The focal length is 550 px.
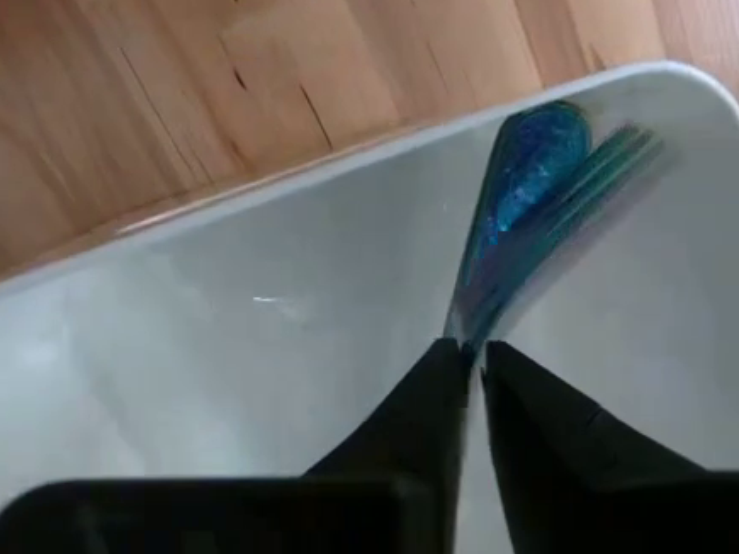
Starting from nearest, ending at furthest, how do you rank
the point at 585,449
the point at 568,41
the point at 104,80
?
the point at 585,449, the point at 104,80, the point at 568,41

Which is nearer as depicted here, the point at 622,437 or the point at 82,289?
the point at 622,437

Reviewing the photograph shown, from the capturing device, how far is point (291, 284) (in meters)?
0.154

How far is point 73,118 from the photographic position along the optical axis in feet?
0.433

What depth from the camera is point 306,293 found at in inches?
6.12

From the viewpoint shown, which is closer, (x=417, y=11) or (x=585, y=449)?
(x=585, y=449)

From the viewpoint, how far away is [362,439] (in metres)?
0.067

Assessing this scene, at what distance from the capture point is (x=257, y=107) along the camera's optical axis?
0.140m

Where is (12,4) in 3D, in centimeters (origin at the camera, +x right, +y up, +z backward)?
(-7.5, 5.8, -12.3)

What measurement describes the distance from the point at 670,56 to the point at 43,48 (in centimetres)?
17.1

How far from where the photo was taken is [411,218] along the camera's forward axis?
15.7 centimetres

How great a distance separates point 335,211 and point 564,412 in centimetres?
9.4

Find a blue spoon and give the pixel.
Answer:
[527, 170]

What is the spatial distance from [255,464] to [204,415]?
2.2cm

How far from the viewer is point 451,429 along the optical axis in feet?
0.233

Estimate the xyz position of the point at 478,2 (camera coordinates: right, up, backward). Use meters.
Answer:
(0.030, 0.074, -0.145)

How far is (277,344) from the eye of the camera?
0.157m
